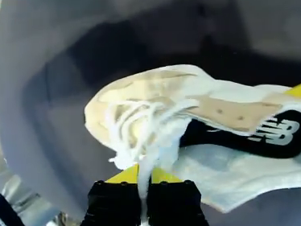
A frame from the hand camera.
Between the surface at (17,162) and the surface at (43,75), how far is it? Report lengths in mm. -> 401 millimeters.
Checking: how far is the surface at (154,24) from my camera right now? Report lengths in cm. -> 20 centimeters.
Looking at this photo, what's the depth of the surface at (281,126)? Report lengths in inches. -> 5 inches.
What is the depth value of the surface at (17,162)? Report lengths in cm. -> 46 centimeters.
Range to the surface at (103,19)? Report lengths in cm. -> 23 centimeters.
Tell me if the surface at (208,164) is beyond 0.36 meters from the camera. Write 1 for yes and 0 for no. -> 0
